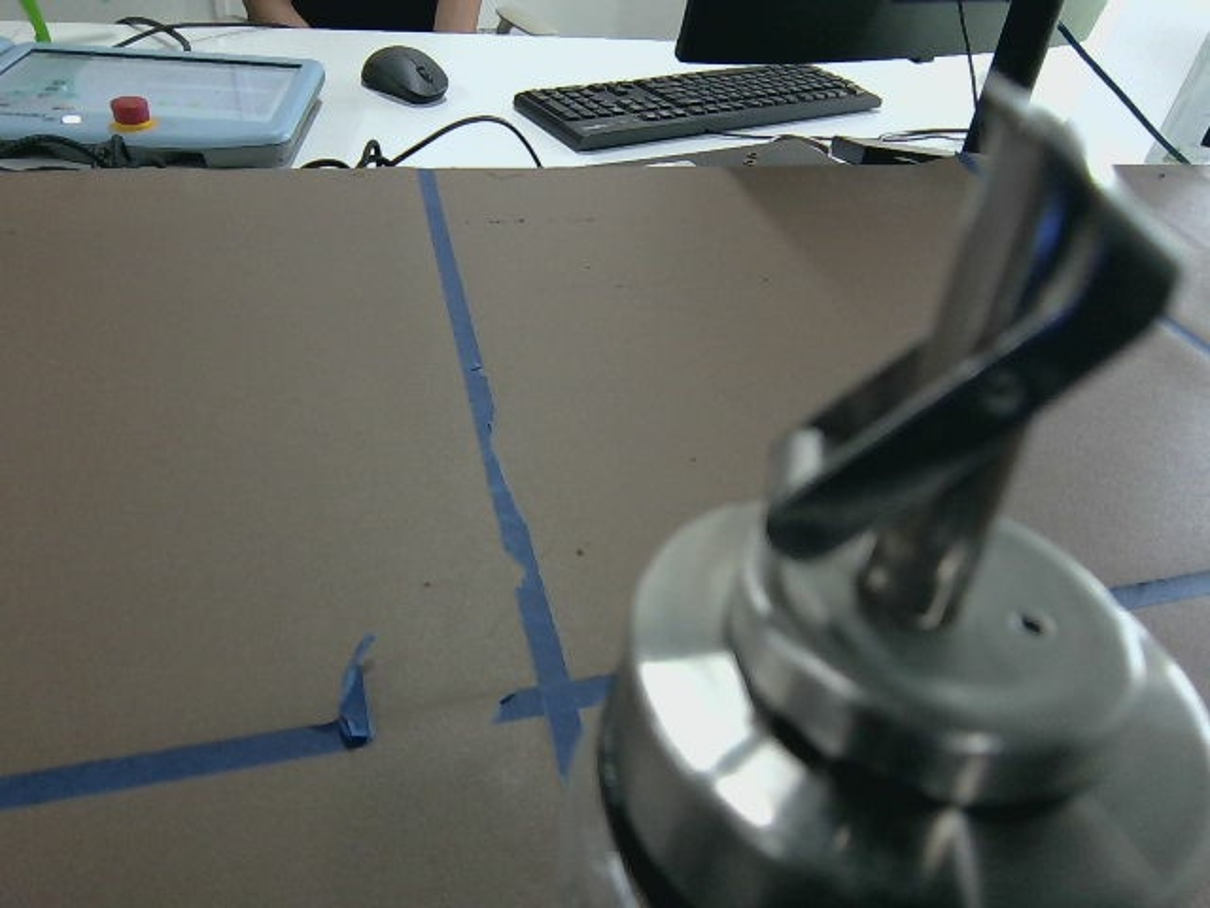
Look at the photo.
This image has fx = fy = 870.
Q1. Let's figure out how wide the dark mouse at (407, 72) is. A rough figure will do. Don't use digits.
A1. ninety-four millimetres

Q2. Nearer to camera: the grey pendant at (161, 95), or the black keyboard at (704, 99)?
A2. the grey pendant

